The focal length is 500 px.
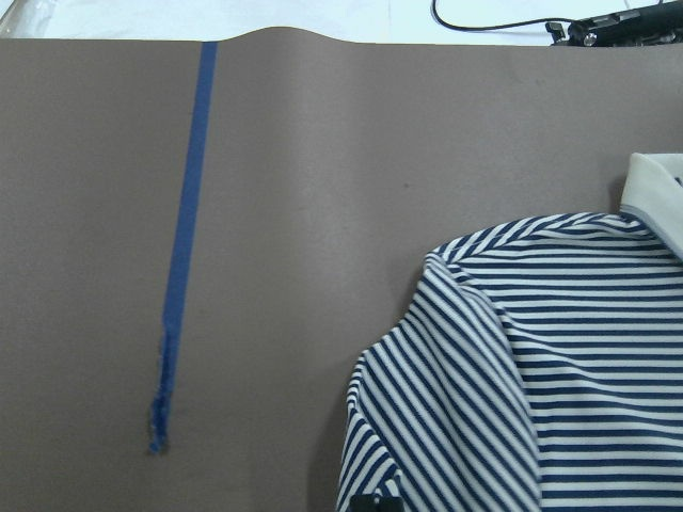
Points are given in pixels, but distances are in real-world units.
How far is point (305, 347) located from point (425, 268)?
69 millimetres

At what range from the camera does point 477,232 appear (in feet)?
0.90

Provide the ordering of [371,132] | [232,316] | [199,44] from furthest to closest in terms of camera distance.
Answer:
[199,44] → [371,132] → [232,316]

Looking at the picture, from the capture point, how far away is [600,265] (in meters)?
0.26

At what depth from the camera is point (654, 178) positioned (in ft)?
0.89

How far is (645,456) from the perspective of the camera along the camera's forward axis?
221 millimetres

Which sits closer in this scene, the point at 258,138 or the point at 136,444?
the point at 136,444

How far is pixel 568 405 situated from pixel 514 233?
0.09m

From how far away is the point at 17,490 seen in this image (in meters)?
0.21

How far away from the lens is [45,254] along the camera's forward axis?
25.5cm

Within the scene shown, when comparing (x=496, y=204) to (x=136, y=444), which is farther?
(x=496, y=204)

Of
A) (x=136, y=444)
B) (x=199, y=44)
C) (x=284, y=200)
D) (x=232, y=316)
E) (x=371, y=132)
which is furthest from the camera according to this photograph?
(x=199, y=44)

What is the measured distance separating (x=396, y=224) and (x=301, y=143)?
0.08 m

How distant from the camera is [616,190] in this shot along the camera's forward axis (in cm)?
29.1

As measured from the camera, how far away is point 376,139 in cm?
29.9

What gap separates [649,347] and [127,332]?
255 mm

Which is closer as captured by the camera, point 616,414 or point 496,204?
point 616,414

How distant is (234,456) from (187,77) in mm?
229

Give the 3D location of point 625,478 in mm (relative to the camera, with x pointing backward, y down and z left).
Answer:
(-217, 97, -125)

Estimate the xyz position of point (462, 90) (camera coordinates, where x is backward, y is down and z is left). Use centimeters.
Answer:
(-32.0, -10.9, -7.8)

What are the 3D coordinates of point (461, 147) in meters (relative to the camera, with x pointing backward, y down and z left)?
(-0.299, -0.067, -0.072)

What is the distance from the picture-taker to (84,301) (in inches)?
9.63

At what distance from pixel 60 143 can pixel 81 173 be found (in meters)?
0.03
